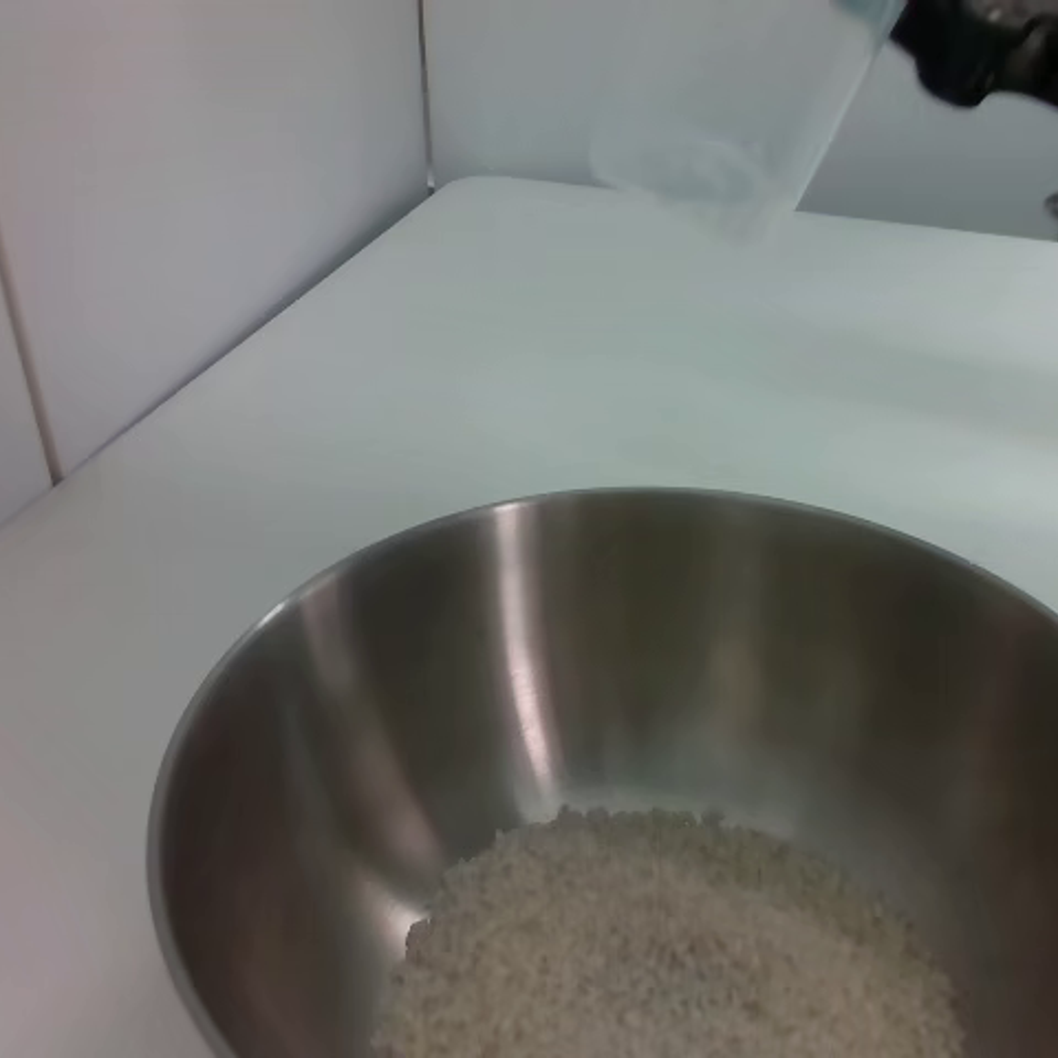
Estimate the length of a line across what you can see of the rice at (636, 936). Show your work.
Actual size ≈ 13.1 cm
Opposite edges: (413, 936), (911, 936)
Size in pixels = 911 - 413 = 498 px
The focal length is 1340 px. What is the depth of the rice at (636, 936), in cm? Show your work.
Depth = focal length * actual size / size in pixels = 1340 * 13.1 / 498 = 35.2 cm
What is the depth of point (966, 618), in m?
0.359
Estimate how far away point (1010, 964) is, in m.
0.334
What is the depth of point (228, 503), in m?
0.540
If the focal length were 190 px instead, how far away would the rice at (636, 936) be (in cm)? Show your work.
Depth = focal length * actual size / size in pixels = 190 * 13.1 / 498 = 5.0 cm
